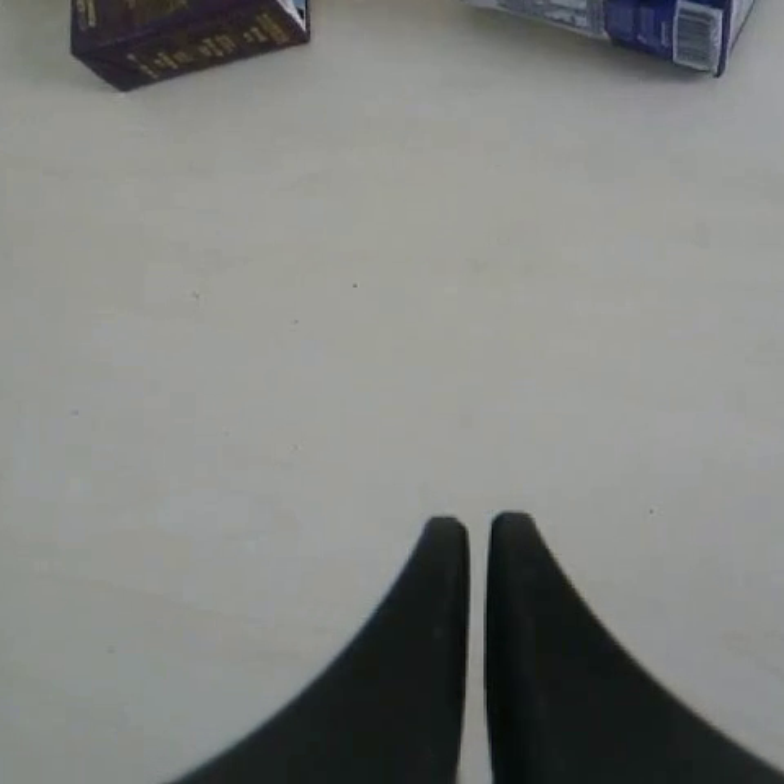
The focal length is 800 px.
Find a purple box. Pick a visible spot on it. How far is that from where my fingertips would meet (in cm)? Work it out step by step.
Where the fingertips would meet: pixel (476, 572), depth ≈ 12.0 cm
Purple box: pixel (136, 41), depth ≈ 31.1 cm
Forward = object depth − fingertip depth = 31.1 − 12.0 = 19.1 cm
Right of the fingertips ≈ -13.1 cm
Down from the fingertips ≈ -15.3 cm
Distance = √(forward² + right² + down²) = √(19.1² + (-13.1)² + (-15.3)²) = 27.8 cm
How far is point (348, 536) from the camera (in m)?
0.275
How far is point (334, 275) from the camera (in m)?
0.298
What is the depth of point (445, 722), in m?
0.068
